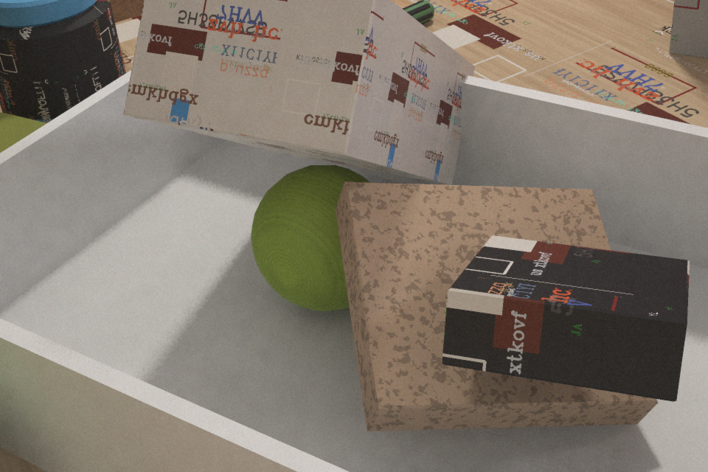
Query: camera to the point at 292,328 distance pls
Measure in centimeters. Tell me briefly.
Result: From where the picture was taken, the point at 292,328 is about 51.7 cm away.
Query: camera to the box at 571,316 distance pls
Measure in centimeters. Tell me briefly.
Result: From where the picture was taken, the box at 571,316 is about 35.4 cm away.
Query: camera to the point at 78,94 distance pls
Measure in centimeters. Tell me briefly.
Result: From where the picture was taken, the point at 78,94 is about 64.2 cm away.
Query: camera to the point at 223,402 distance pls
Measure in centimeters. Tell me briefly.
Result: From where the picture was taken, the point at 223,402 is about 48.0 cm away.
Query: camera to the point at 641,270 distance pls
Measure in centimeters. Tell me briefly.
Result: From where the picture was taken, the point at 641,270 is about 39.9 cm away.
